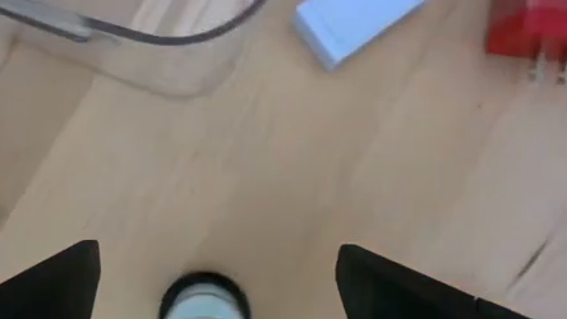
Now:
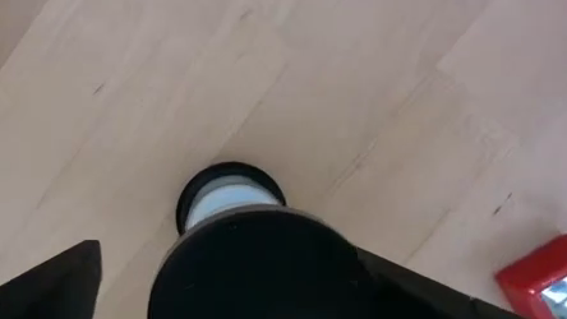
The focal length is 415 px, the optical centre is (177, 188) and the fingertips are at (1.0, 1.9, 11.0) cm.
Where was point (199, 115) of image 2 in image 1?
[168, 237]
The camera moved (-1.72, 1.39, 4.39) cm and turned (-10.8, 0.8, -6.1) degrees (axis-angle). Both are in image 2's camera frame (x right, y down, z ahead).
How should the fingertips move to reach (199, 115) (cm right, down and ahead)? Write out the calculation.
Match in image 1: (168, 237)
Lens distortion: small
With the camera's turn undone = (168, 237) rotated by (10.8, -0.8, 6.1) degrees = (161, 157)
Parallax in y = 157 − 115 = 42 px
Pixels from centre = 157 − 188 = -31 px
Depth = (focal length × move down − pixels from centre × move ahead) / parallax = (415 × 1.39 − (-31) × 4.39) / 42 = (576.85 − (-136.09)) / 42 = 712.94 / 42 = 17.0 cm
Right of the camera = (x − centre x) × depth / focal length = (199 − 177) × 17.0 / 415 = 0.9 cm
Down from the camera = (y − centre y) × depth / focal length = (115 − 188) × 17.0 / 415 = -3.0 cm
Offset = (right, down, depth) − fingertips = (0.9, -3.0, 17.0) − (1.0, 1.9, 11.0) = (-0.1, -4.9, 6.0) cm
Between the fingers? no
